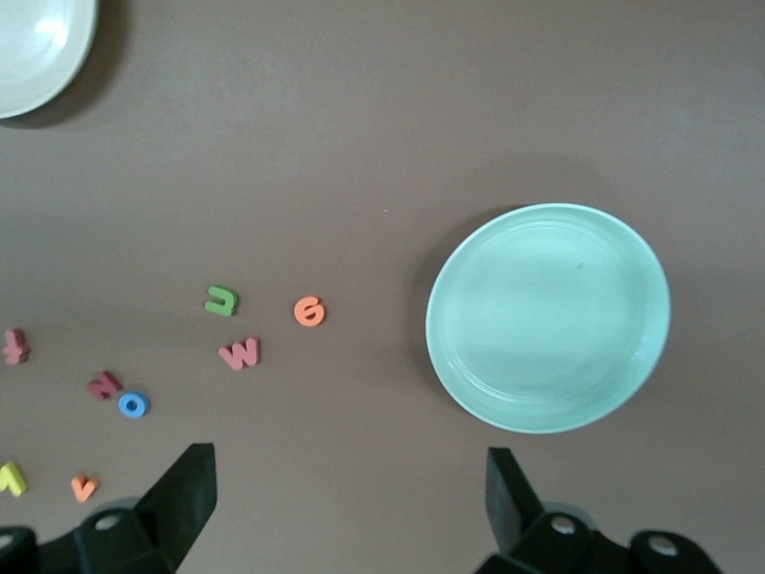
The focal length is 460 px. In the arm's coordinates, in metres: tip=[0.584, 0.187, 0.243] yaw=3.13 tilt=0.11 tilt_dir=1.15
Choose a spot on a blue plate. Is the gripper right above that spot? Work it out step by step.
Blue plate: pixel (548, 319)
Going straight down, the gripper lands at: (382, 295)
Gap right in the picture: about 0.143 m
Gap up in the picture: about -0.021 m
Picture right, in the arm's axes = (cos(yaw), sin(yaw)) = (cos(3.13), sin(3.13)) = (-1.000, 0.012)
Picture up, in the arm's axes = (-sin(yaw), cos(yaw)) = (-0.012, -1.000)
Move = gap right * picture right + gap up * picture up = 0.143 * (-1.000, 0.012) + (-0.021) * (-0.012, -1.000) = (-0.143, 0.023) m
New position = tip + move = (0.584, 0.187) + (-0.143, 0.023) = (0.441, 0.210) m
Distance to move = sqrt((-0.143)^2 + 0.023^2) = 0.145 m
Lined up (within 0.02 m)? 0.145 >= 0.02, so no
